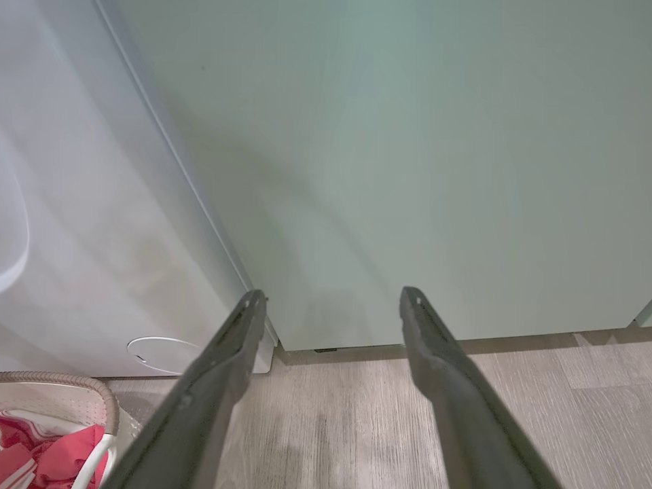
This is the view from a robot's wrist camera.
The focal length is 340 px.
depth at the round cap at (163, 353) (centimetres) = 42.1
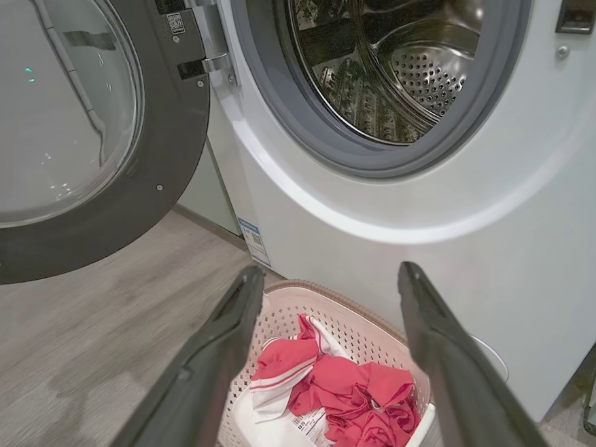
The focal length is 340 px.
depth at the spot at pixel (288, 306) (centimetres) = 54.3
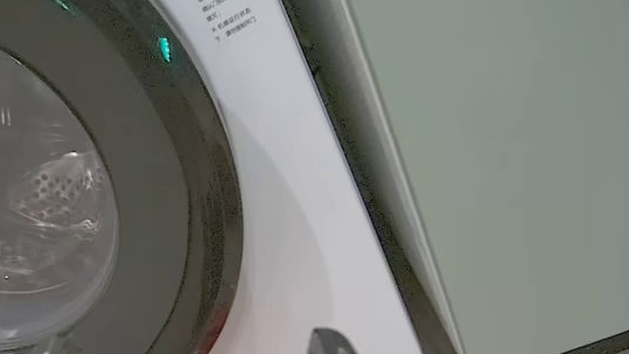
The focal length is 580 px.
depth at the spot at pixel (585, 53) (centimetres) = 46.0
